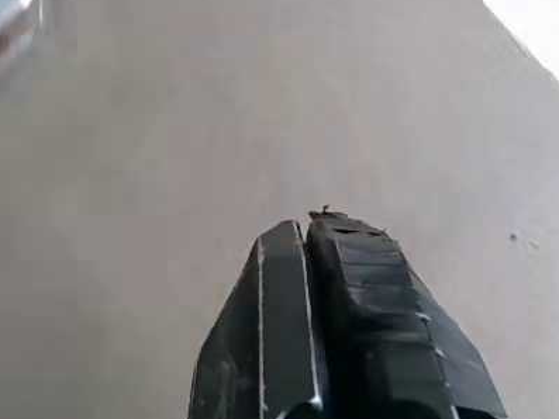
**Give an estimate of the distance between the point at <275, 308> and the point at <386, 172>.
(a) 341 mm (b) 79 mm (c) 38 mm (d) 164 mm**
(b)

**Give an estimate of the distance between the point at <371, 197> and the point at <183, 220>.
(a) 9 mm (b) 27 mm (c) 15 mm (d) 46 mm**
(d)

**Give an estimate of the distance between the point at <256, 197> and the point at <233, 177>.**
7 mm

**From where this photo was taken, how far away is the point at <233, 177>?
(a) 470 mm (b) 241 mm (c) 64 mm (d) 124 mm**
(d)

